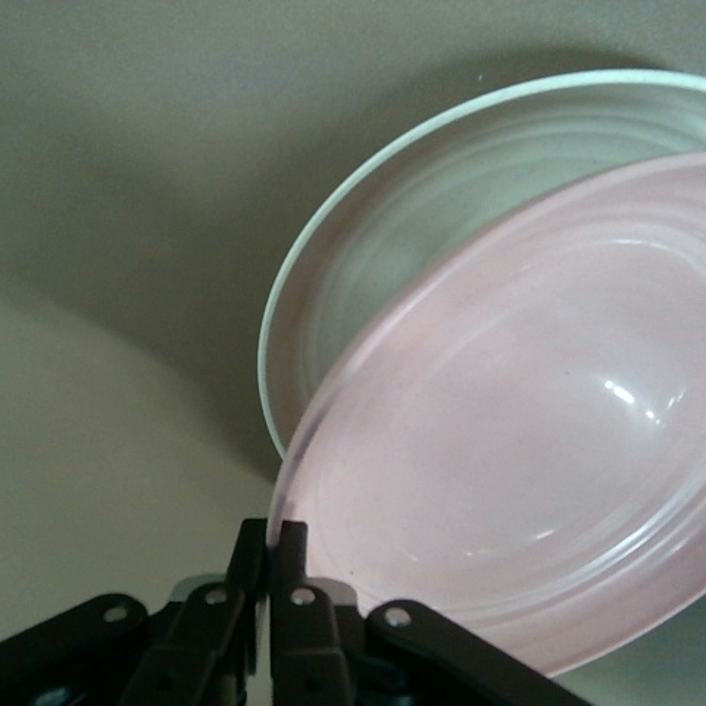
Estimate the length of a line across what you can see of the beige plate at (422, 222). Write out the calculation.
Real size ≈ 15.2 cm
Edge pixels: (258, 349), (696, 75)
Size in pixels = sqrt((696 - 258)^2 + (349 - 75)^2) = 517 px
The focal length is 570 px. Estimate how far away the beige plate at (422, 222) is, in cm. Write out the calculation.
Depth = focal length * real size / size in pixels = 570 * 15.2 / 517 = 16.8 cm
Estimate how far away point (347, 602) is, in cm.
12.5
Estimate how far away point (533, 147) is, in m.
0.17
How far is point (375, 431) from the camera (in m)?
0.16
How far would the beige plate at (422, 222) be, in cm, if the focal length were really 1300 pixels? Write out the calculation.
Depth = focal length * real size / size in pixels = 1300 * 15.2 / 517 = 38.2 cm
